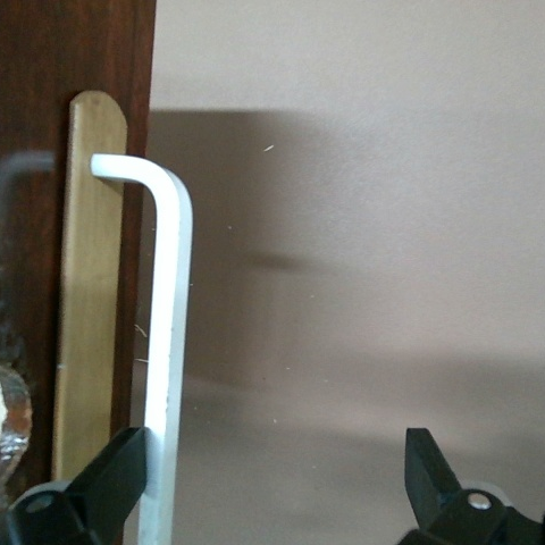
Straight-line range from the fingertips to the handle at x=167, y=342: two inches.
